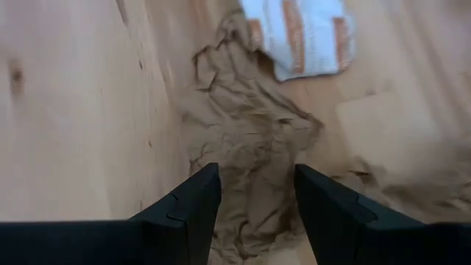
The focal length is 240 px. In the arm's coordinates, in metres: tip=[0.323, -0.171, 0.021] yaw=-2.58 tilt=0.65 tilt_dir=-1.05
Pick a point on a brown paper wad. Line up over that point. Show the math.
Brown paper wad: at (253, 183)
Spot straight below the gripper: (255, 181)
Gap right in the picture ≈ -0.001 m
Gap up in the picture ≈ -0.002 m
Picture right, in the arm's axes = (cos(yaw), sin(yaw)) = (cos(-2.58), sin(-2.58)) = (-0.846, -0.533)
Picture up, in the arm's axes = (-sin(yaw), cos(yaw)) = (0.533, -0.846)
Move = gap right × picture right + gap up × picture up = -0.001 × (-0.846, -0.533) + (-0.002) × (0.533, -0.846) = (0.000, 0.002) m
New position = tip + move = (0.323, -0.171) + (0.000, 0.002) = (0.323, -0.169) m
Length of the move = √(0.000² + 0.002²) = 0.002 m
Already lined up (within 0.02 m)? 0.002 < 0.02, so yes
